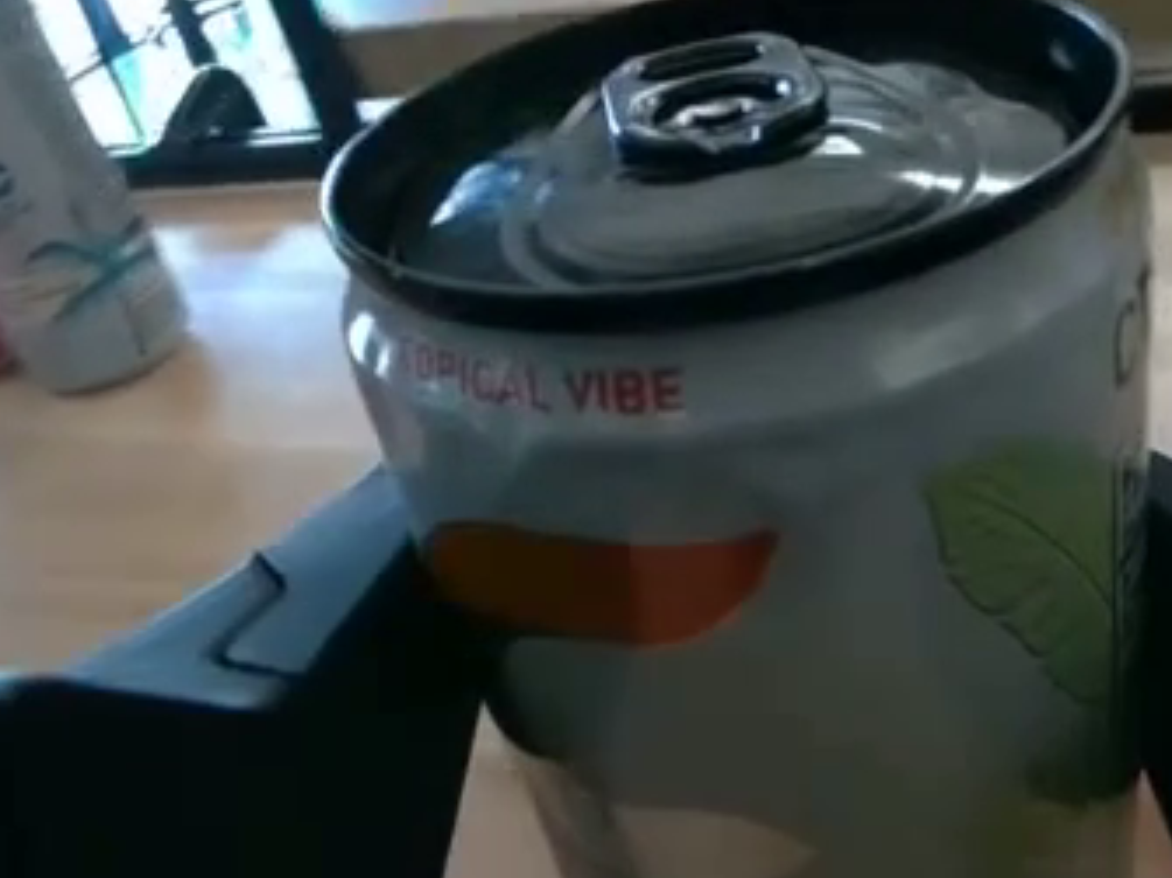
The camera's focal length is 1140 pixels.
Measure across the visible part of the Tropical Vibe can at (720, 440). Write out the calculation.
Real size ~ 5.2 cm
Edge pixels: (379, 440), (1145, 440)
Size in the image = 1145 - 379 = 766 px
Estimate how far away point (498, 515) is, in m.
0.070
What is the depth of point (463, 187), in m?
0.089
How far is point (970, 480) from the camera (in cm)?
6.8
